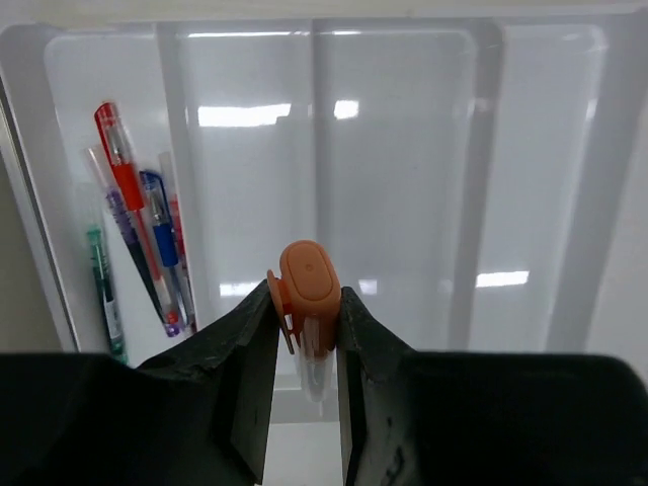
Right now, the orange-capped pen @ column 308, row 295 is 2 centimeters from the gripper tips.
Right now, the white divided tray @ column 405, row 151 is 14 centimeters from the gripper tips.
